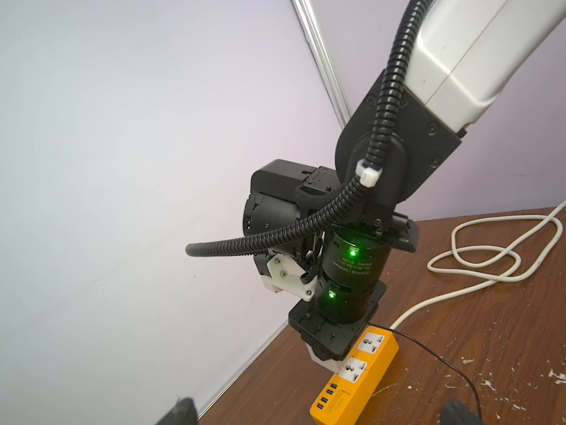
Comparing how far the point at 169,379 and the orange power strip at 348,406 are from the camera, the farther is the point at 169,379.
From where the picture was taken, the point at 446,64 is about 14.7 cm away.
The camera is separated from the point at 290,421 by 38.5 cm.
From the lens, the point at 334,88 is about 74.7 cm away.
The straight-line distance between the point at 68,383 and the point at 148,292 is 16.0 cm.
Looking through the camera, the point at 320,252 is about 25.0 cm away.
